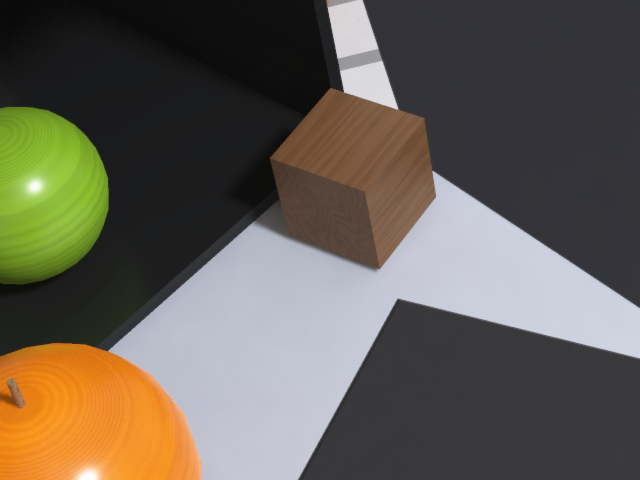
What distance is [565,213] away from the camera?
1.520 meters

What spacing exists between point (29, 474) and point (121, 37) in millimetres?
268

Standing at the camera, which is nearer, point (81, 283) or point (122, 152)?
point (81, 283)

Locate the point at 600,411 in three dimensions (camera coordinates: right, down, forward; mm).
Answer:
(38, 23, 245)

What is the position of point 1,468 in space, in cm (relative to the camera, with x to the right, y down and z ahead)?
(-8.6, 6.2, 48.5)

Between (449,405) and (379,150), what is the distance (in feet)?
1.151

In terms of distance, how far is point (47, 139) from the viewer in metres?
0.595

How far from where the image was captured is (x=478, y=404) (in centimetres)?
24.9

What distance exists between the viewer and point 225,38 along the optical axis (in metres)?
0.667

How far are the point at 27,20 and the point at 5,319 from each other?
0.531 ft

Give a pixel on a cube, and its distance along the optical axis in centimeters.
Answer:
[354,177], 58.9 centimeters

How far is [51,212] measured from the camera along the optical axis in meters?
0.589

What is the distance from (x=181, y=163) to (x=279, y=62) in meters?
0.051

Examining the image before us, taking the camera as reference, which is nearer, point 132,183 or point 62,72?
point 132,183

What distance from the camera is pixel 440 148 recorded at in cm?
159.8

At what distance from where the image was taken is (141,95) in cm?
68.4

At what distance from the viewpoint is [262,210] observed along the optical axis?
638 mm

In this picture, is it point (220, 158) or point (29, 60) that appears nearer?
point (220, 158)
